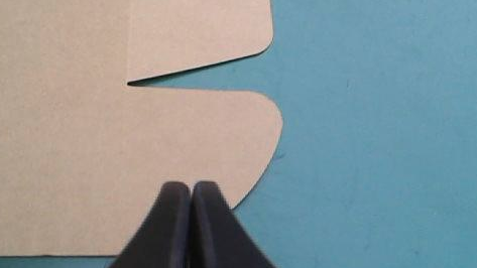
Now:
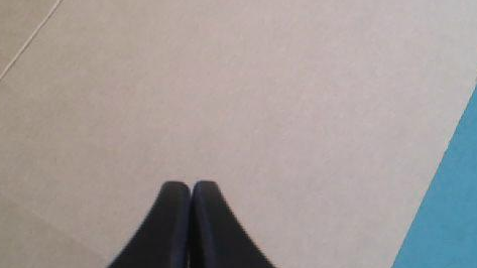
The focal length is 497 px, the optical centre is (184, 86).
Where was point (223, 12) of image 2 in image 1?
out of view
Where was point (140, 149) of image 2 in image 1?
[102, 29]
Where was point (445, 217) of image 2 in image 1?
[401, 31]
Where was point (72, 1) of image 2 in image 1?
out of view
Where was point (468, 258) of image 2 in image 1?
[434, 59]
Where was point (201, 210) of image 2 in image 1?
on the gripper
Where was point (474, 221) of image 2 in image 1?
[427, 30]
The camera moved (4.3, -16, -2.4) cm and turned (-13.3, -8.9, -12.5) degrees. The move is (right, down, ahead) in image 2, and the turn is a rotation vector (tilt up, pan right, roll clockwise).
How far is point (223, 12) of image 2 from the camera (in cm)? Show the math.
Same point in image 1: out of view, so can't triangulate
Depth: about 36.5 cm
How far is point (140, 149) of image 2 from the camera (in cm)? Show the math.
Same point in image 1: (102, 29)
Lens distortion: small
Corrected for the turn = (102, 29) rotated by (13.3, 8.9, 12.5) degrees = (205, -100)
Parallax in y = -100 - 149 = -249 px
Pixels from centre = -100 - 86 = -186 px
Depth = (focal length * move down - pixels from centre * move ahead) / parallax = (497 * (-16) - (-186) * (-2.4)) / (-249) = (-7952 - 446.4) / (-249) = -8398.4 / (-249) = 33.7 cm
